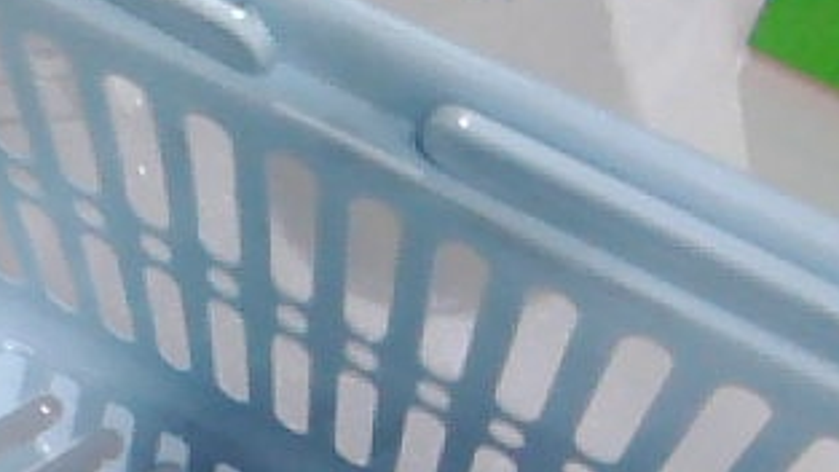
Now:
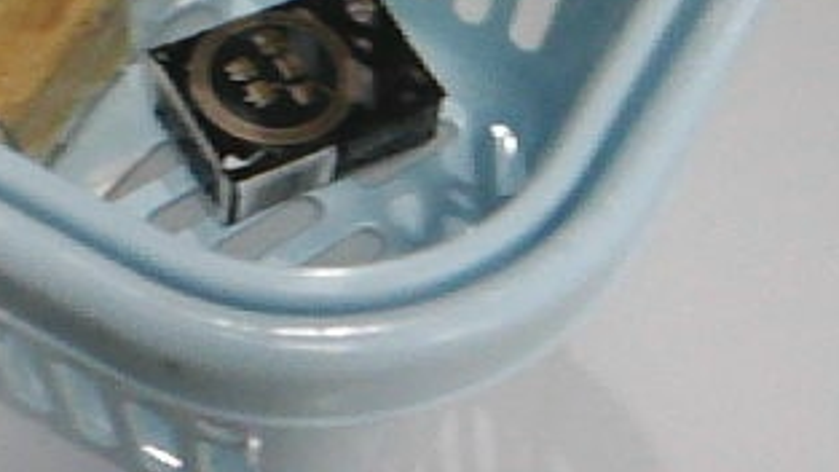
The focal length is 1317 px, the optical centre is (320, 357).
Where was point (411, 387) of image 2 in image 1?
out of view
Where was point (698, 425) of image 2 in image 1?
out of view
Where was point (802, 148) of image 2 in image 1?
out of view
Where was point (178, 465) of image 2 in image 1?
out of view
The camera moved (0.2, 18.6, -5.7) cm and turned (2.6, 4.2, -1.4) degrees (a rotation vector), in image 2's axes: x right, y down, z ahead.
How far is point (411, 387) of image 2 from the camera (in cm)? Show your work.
In image 1: out of view, so can't triangulate
Depth ≈ 19.2 cm
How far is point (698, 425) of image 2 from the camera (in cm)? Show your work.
In image 1: out of view, so can't triangulate
Depth ≈ 38.7 cm
